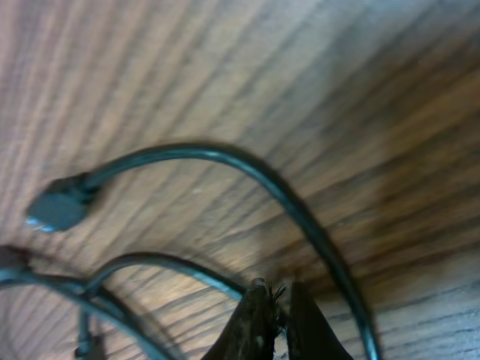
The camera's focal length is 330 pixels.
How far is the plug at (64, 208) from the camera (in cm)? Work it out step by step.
Physical span ~ 1.6 cm
Edges: (45, 188), (78, 222)
Apparent span = sqrt((78 - 45)**2 + (222 - 188)**2) = 47 px
Depth = focal length * physical span / apparent span = 330 * 1.6 / 47 = 11.2 cm
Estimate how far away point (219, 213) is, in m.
0.102
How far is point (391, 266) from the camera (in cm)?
8.5
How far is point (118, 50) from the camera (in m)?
0.098
